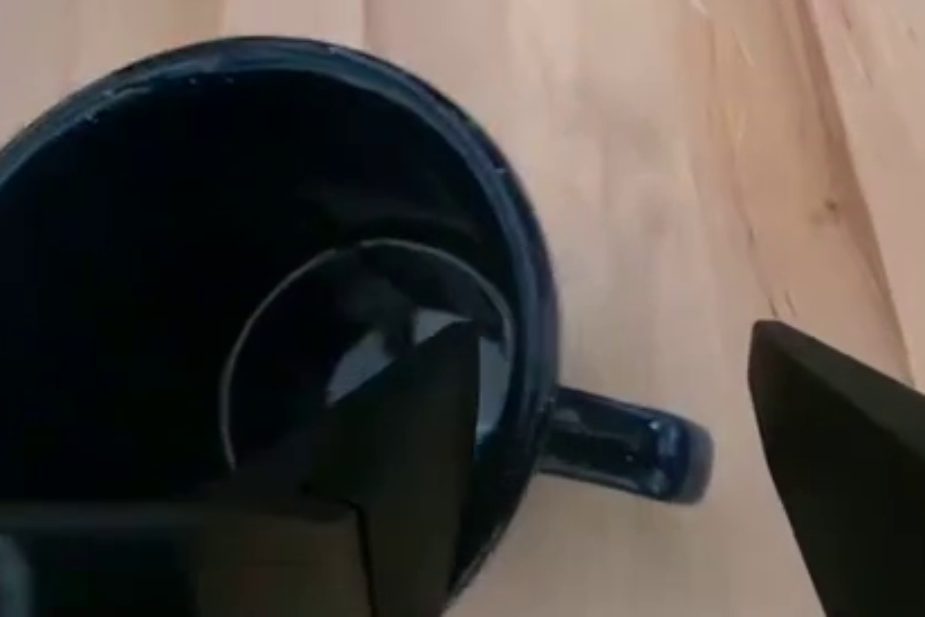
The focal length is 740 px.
<question>in gripper frame, up/down to the handle at column 618, row 445 (cm)? No need to be exact.</question>
<answer>down 2</answer>
<question>From this vantage point, how far off is the handle at column 618, row 445 (cm)? No need to be exact. Number only.</question>
<answer>12</answer>
